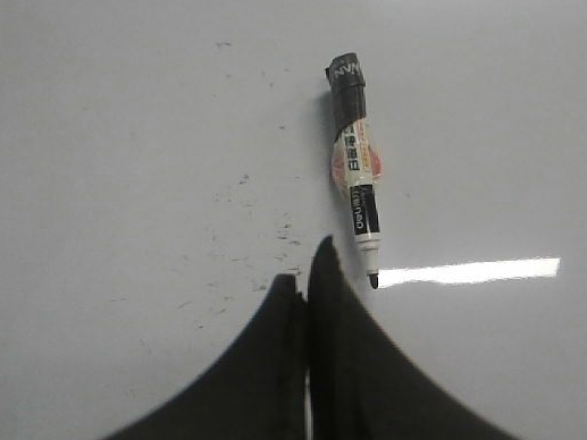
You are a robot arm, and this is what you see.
camera-to-point (72,199) distance (inches):
13.9
point (19,276) depth (inches):
13.7
point (135,234) distance from viewpoint (inches):
13.6
point-to-point distance point (437,78)–point (42,273) (inches):
10.7
point (237,59) distance from lens (inches):
14.2
range to point (409,432) (inches):
2.6
point (437,78) distance from viewpoint (inches):
13.7
